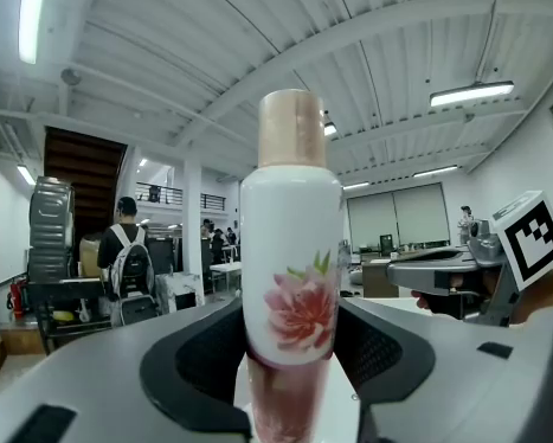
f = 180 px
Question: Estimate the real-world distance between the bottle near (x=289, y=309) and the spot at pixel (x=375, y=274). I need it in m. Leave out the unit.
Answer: 2.56

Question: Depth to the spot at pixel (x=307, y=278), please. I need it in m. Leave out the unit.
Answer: 0.06

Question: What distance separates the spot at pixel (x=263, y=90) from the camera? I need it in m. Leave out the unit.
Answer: 1.77

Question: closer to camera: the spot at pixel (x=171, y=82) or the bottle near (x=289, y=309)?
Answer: bottle near (x=289, y=309)

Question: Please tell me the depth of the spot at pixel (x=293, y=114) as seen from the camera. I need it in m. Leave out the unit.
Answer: 0.06

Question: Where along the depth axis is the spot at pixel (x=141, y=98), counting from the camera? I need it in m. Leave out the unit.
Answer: 1.58

